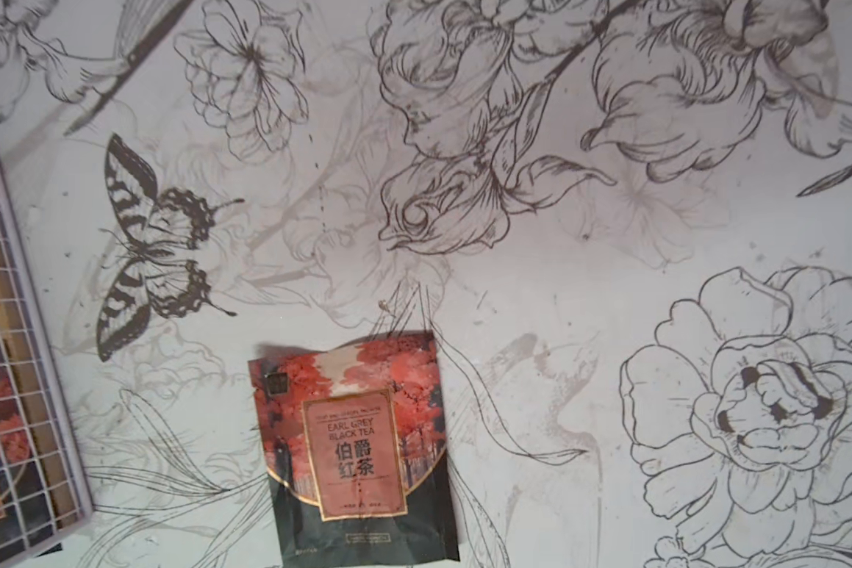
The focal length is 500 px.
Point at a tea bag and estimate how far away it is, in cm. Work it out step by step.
Pixel: (351, 453)
Edges: (341, 347), (367, 564)
Size in pixels = sqrt((367 - 341)^2 + (564 - 347)^2) = 219 px
Real size: about 8.7 cm
Distance = focal length * real size / size in pixels = 500 * 8.7 / 219 = 19.9 cm
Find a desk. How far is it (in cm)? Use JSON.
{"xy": [632, 236], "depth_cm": 19.5}
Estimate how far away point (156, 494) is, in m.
0.225
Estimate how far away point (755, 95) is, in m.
0.186
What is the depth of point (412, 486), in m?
0.205
